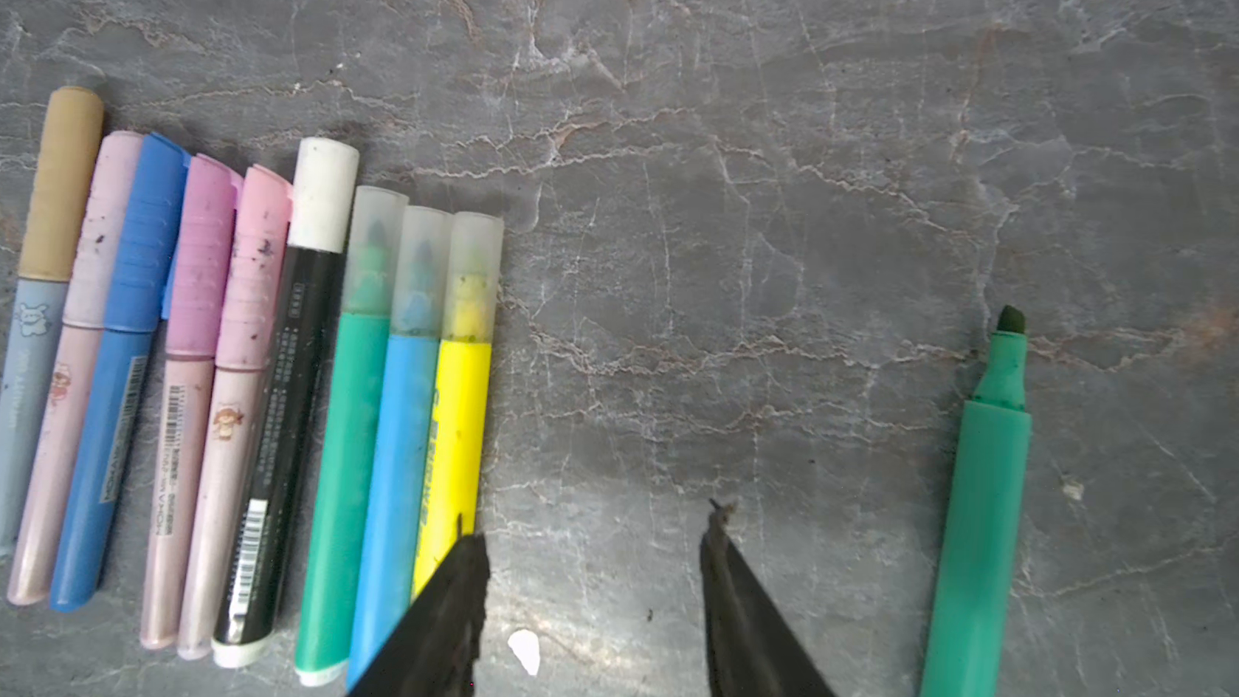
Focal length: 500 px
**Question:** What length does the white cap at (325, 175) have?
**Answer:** 0.031 meters

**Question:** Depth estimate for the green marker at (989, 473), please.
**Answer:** 0.133 meters

